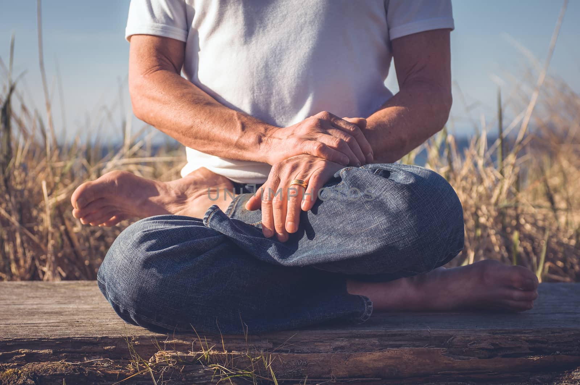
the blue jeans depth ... 1.12 m
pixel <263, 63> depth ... 1.27 m
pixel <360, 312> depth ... 1.12 m
